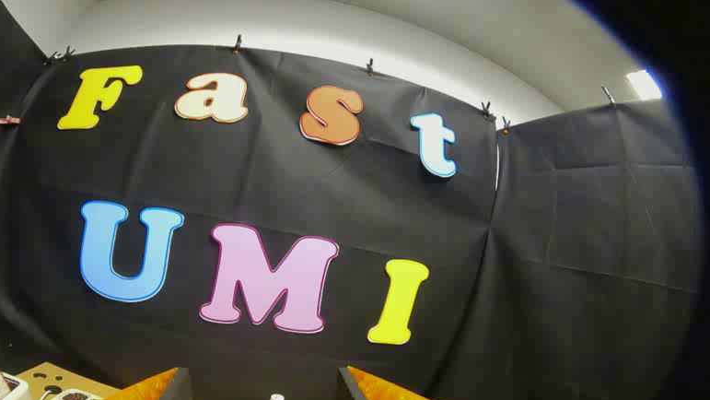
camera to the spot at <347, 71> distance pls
Around 1020 mm

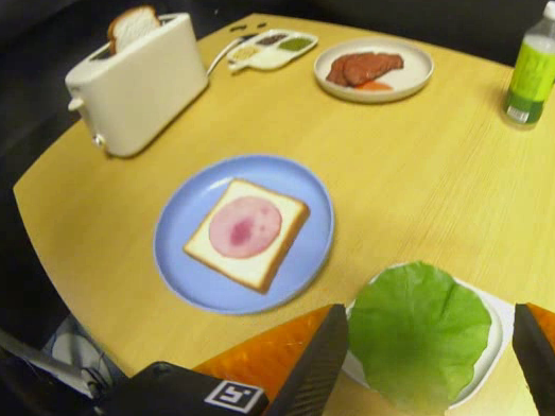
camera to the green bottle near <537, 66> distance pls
Around 304 mm

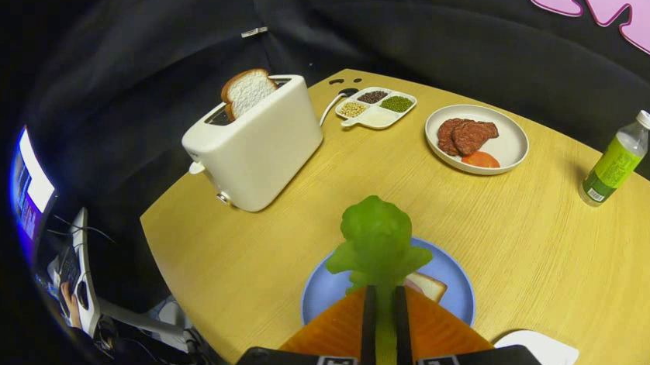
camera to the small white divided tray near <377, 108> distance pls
Around 542 mm

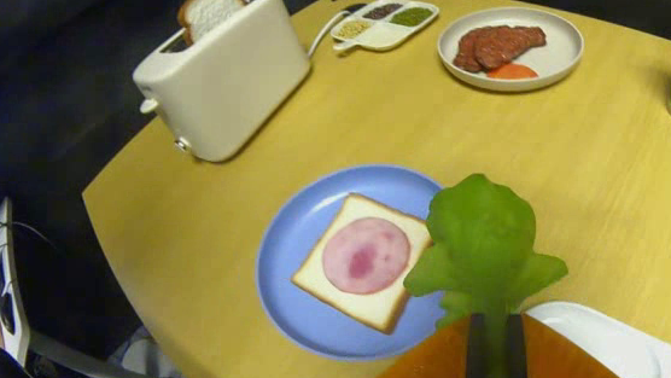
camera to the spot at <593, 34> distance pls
Around 463 mm

